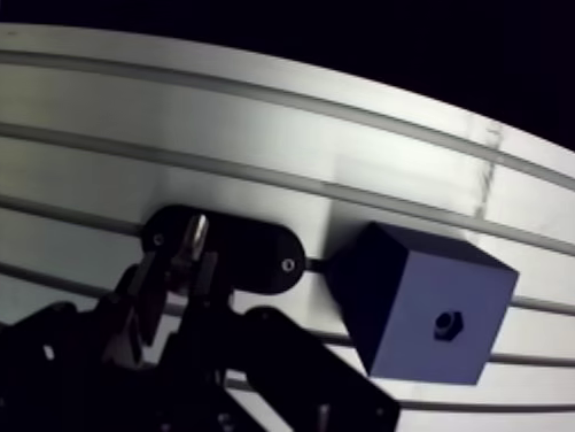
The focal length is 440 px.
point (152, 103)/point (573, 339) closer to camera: point (152, 103)
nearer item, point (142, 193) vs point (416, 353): point (416, 353)
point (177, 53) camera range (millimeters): 252
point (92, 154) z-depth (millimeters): 260
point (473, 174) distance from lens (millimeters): 283
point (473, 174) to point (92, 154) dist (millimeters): 253
